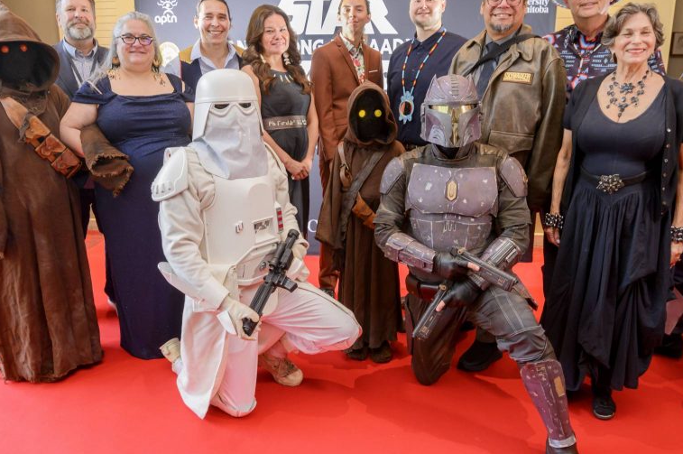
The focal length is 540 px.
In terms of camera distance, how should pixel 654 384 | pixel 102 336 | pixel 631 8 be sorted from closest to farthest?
1. pixel 631 8
2. pixel 654 384
3. pixel 102 336

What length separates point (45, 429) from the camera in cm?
273

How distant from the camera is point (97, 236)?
5969 mm

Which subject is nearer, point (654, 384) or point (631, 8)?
point (631, 8)

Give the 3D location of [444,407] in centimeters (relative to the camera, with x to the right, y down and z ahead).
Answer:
(54, 93, 288)

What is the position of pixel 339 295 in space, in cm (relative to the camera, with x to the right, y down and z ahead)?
(-1, 41, 334)

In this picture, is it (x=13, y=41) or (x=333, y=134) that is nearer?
(x=13, y=41)

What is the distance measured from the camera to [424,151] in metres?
2.70

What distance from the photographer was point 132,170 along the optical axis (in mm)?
2948

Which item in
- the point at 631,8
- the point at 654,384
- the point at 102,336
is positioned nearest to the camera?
the point at 631,8

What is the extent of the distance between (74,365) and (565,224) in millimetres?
2852

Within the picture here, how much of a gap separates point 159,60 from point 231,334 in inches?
63.2

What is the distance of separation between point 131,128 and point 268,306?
1.25 meters

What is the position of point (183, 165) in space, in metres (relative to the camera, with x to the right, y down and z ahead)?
(-0.72, -0.28, 2.45)

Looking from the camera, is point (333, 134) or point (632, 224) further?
point (333, 134)

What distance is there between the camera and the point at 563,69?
2.98 metres

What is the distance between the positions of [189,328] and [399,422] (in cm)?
114

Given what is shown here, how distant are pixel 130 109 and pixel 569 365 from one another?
8.83ft

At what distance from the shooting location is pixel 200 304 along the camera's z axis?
2564mm

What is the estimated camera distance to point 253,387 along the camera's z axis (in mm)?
2782

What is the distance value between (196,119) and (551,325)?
210 centimetres

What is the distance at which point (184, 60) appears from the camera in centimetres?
360

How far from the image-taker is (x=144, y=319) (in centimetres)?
328
